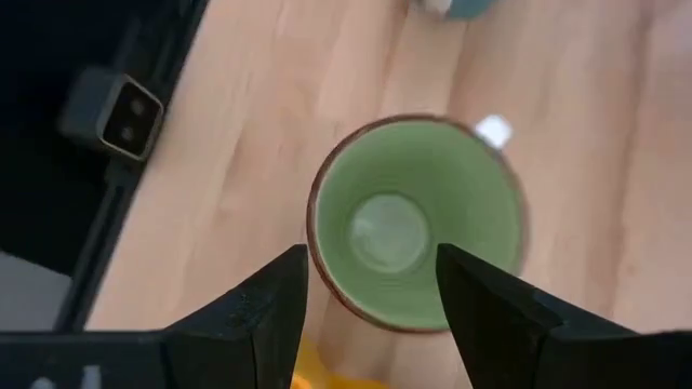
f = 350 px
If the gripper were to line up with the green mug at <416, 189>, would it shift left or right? Right
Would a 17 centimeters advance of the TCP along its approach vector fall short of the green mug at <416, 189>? No
